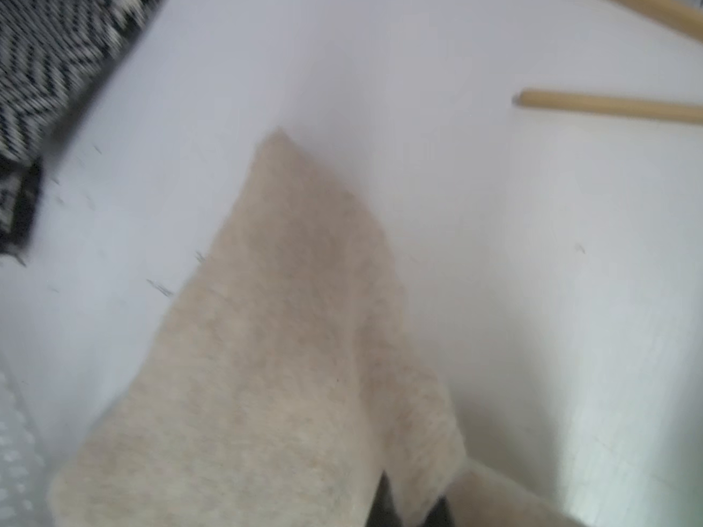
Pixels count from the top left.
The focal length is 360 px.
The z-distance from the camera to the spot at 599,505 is 14.2 cm.
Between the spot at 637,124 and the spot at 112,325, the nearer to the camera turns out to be the spot at 637,124.
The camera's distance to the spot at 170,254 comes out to 24.2 cm.
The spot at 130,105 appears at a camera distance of 26.9 cm.
